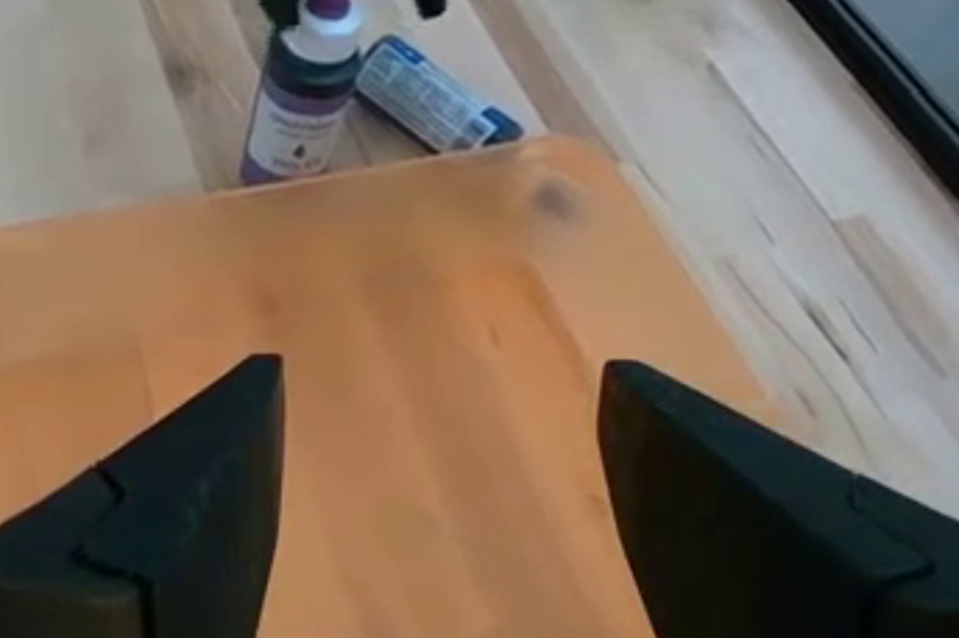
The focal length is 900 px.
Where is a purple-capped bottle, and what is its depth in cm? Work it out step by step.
Position in the image: (313, 51)
Edges: (265, 58), (354, 80)
Apparent size = √((354 - 265)² + (80 - 58)²) = 92 px
Real size ≈ 3.4 cm
Distance = focal length · real size / apparent size = 900 · 3.4 / 92 = 33.3 cm
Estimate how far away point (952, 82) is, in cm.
223.0
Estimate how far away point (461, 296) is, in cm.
37.7
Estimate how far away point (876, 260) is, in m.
0.452
